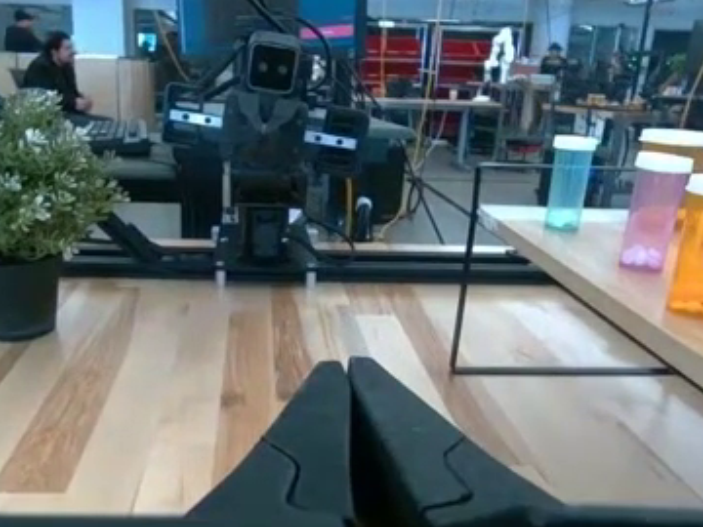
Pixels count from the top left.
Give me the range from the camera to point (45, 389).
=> Roughly 47.3 centimetres.
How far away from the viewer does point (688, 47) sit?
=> Close to 446.2 centimetres.
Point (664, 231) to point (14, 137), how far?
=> Approximately 47.0 centimetres.
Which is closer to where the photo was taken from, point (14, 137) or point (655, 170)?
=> That's point (655, 170).
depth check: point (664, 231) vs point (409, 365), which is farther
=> Point (409, 365) is the farther one.
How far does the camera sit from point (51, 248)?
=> Estimated at 50.9 centimetres.
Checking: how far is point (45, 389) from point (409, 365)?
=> They're about 30.5 centimetres apart.
